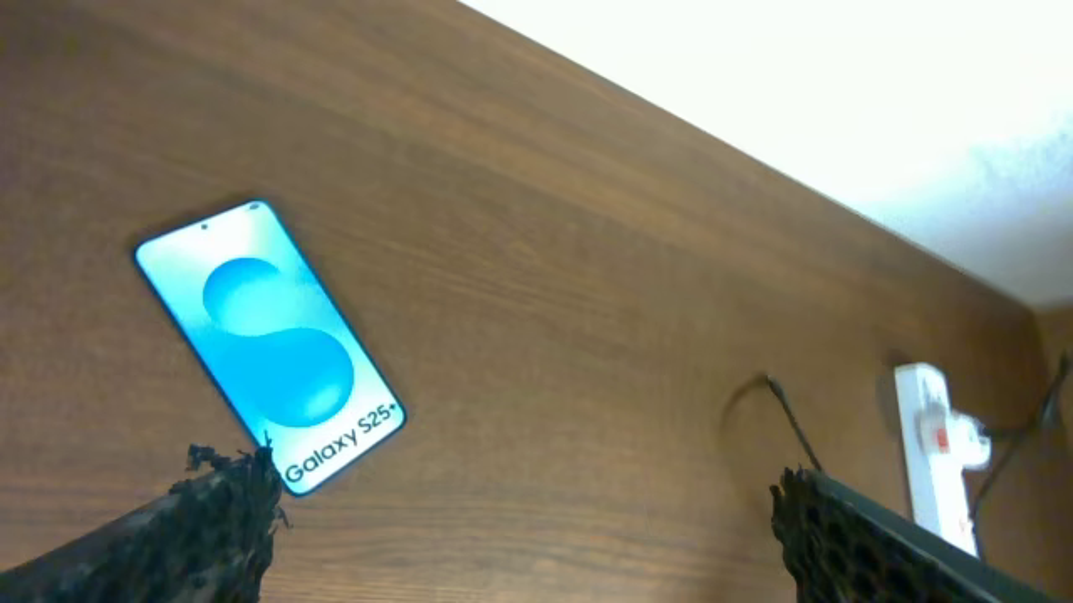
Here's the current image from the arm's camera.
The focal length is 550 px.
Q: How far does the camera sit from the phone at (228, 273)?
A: 29.9 centimetres
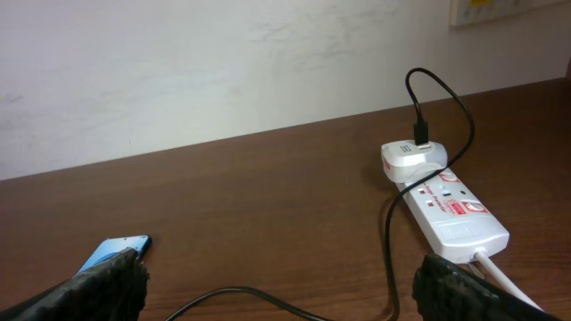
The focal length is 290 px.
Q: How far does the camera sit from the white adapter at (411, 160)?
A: 33.8 centimetres
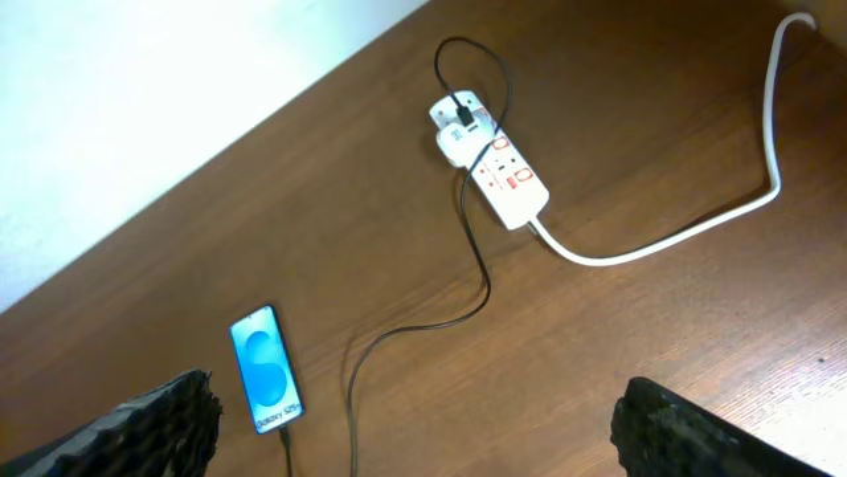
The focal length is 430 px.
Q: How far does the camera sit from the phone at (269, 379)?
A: 57.1 centimetres
